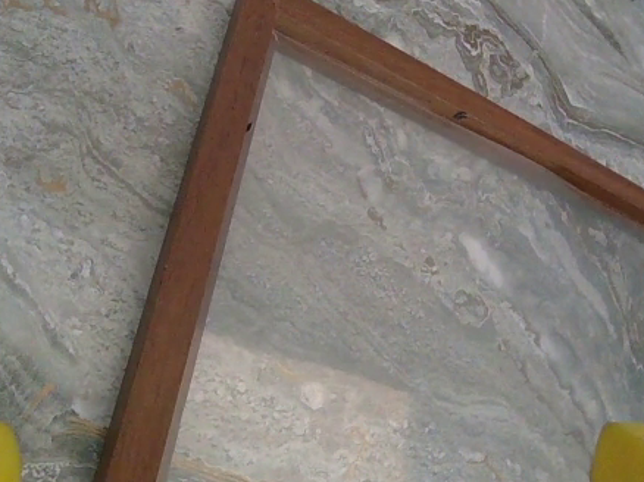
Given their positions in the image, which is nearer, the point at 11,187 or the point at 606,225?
the point at 11,187

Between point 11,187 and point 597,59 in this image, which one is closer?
point 11,187

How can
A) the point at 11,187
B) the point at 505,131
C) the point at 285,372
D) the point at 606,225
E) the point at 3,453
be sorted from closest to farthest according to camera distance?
the point at 3,453
the point at 11,187
the point at 285,372
the point at 505,131
the point at 606,225

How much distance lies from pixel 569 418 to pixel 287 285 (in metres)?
0.164

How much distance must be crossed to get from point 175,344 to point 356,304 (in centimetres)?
8.0

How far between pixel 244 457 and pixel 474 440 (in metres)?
0.108

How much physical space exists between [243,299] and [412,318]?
0.260 feet

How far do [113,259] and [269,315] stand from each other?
0.199 ft

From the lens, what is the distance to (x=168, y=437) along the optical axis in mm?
188

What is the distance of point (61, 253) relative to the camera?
18.4 centimetres

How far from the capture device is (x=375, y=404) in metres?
0.232

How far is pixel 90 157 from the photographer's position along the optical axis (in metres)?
0.197

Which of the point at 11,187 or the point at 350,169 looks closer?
the point at 11,187

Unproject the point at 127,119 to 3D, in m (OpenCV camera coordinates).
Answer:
(-0.071, -0.044, 0.208)

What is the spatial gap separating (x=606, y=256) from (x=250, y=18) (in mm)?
238

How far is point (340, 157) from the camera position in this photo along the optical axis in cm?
25.4

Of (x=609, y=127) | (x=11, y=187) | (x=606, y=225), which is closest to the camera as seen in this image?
(x=11, y=187)

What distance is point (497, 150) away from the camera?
0.310m

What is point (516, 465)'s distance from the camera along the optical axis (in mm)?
262

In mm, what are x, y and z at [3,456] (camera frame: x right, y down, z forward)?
(-50, 34, 88)

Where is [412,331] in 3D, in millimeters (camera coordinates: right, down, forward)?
(39, 39, 251)

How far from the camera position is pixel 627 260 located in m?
0.345

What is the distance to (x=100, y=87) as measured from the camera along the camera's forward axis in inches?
8.08
